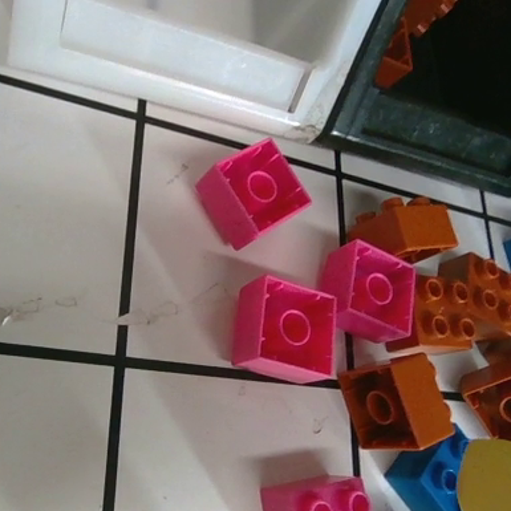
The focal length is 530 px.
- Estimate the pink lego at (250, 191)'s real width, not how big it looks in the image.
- 37 mm
